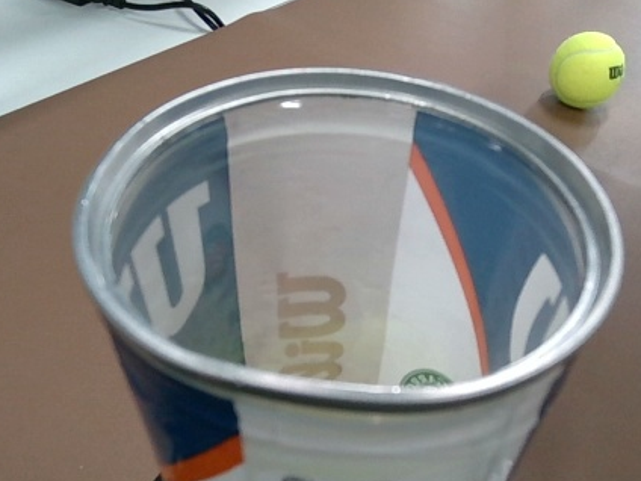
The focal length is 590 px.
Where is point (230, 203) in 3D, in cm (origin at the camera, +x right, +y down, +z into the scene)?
(-2.0, -0.8, 13.8)

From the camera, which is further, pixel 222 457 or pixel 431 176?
pixel 431 176

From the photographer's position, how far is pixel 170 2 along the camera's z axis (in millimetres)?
669

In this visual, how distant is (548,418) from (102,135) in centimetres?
37.8

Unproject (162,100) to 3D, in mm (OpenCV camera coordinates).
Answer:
(-131, -116, 512)

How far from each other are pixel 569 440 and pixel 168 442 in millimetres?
257

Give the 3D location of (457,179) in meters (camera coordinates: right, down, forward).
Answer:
(0.032, -0.014, 0.134)

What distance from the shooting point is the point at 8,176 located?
0.426 meters

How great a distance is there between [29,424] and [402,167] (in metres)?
0.237

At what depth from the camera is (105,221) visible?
10.3 cm

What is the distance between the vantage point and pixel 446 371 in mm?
156

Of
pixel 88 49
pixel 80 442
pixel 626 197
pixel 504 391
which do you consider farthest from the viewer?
pixel 88 49

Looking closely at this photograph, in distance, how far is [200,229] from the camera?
134 mm

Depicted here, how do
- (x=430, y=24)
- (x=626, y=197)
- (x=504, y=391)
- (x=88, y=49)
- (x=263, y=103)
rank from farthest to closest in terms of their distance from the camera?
(x=430, y=24), (x=88, y=49), (x=626, y=197), (x=263, y=103), (x=504, y=391)

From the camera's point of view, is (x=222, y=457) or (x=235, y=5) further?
(x=235, y=5)

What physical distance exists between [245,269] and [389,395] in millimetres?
83

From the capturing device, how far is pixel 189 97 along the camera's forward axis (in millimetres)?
126

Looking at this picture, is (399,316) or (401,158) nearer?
(401,158)

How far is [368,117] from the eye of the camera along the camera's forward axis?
0.137 meters

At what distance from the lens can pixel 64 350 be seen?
1.040 feet

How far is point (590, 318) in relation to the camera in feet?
0.284

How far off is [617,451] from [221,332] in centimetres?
23.7

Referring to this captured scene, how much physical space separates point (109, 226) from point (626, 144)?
518mm
